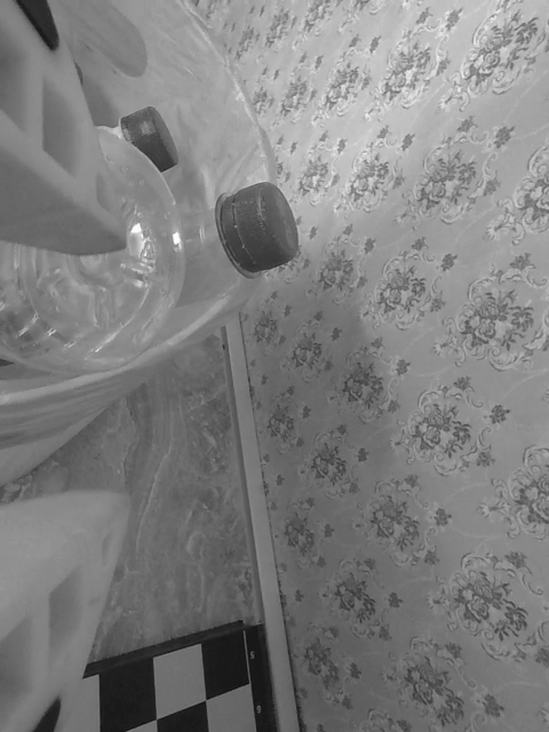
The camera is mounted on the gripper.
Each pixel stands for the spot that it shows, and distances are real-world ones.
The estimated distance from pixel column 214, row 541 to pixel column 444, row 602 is 218 millimeters.
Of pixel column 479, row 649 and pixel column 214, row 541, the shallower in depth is pixel column 479, row 649.
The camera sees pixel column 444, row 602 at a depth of 315 millimeters.
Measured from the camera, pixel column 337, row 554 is 407 millimeters away.
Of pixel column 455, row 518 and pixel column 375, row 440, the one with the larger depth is pixel column 375, row 440.
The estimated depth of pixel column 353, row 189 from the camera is 416 millimeters.
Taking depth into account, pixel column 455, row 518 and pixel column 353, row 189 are 297 millimeters apart.
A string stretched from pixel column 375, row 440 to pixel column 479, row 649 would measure 159 millimeters.
